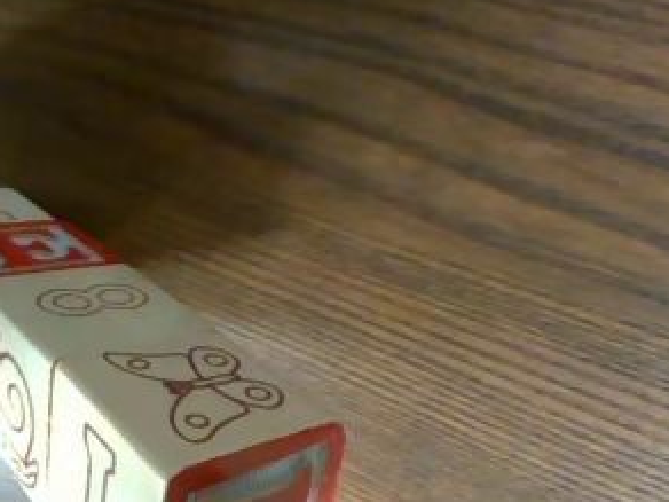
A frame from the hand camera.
the blocks at (120, 399) camera range: 3.7 inches
camera depth of the point at (482, 186): 5.3 inches
the point at (486, 386) camera distance: 5.6 inches
the point at (356, 223) vs the point at (74, 422) depth delta: 1.9 inches
distance camera to the point at (493, 319): 5.5 inches
estimated depth of the point at (402, 234): 5.6 inches
the point at (612, 278) z-depth: 5.1 inches
true distance the blocks at (120, 399) to the point at (493, 319): 2.8 inches
